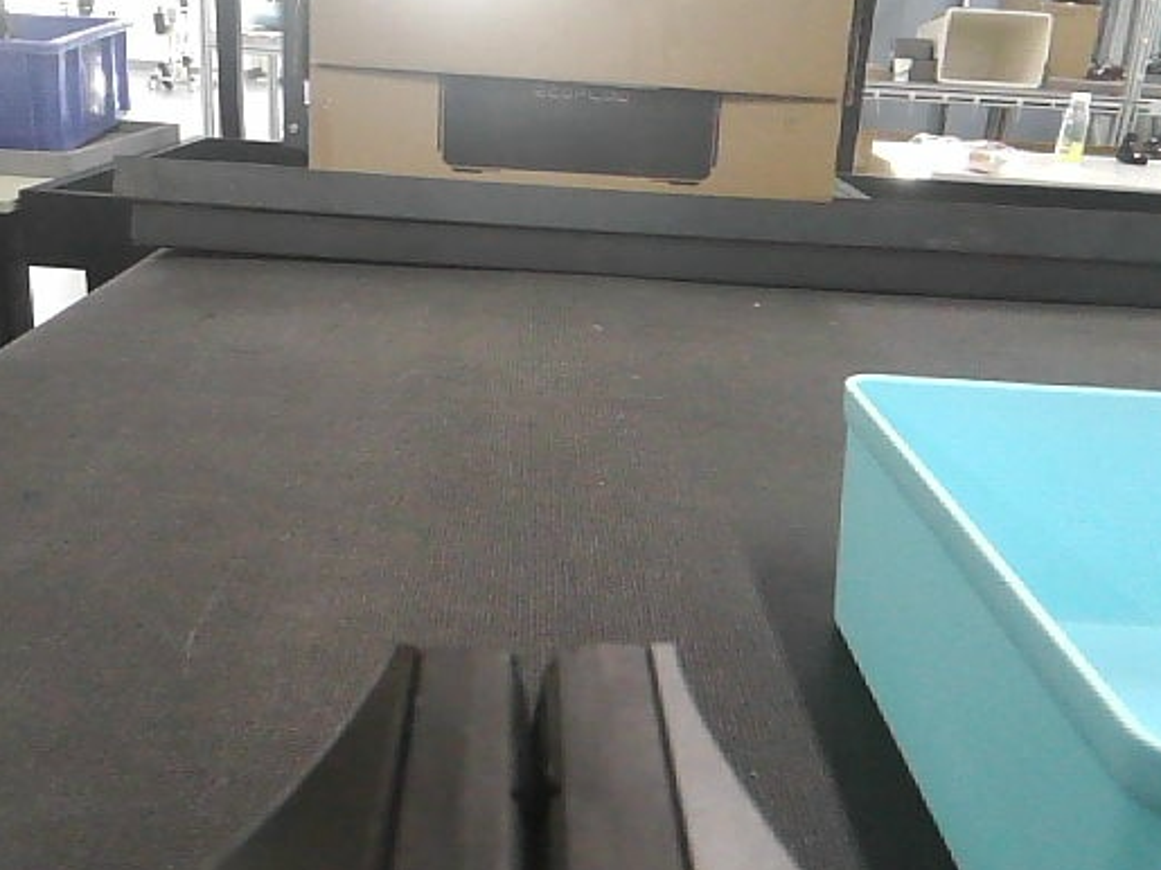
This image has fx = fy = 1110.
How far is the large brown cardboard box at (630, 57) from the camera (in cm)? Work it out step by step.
Real size ≈ 45.5 cm
Opposite edges: (311, 37), (844, 71)
Size in the image = sqrt((844 - 311)^2 + (71 - 37)^2) = 534 px
Depth = focal length * real size / size in the image = 1110 * 45.5 / 534 = 94.6 cm
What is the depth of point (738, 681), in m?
0.408
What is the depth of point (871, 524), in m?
0.395
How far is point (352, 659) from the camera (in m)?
0.408
